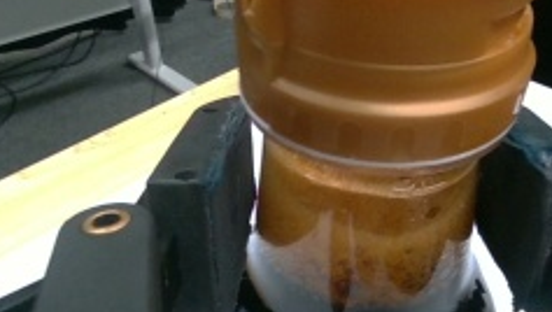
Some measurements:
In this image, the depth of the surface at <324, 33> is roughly 0.062 metres.
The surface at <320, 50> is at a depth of 0.064 metres.
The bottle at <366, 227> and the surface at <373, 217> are 0.002 metres apart.
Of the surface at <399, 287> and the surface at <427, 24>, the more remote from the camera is the surface at <399, 287>.
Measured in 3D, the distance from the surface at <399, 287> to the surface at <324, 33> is 0.044 metres.
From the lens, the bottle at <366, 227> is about 0.077 metres away.
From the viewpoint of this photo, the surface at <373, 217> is 0.076 metres away.
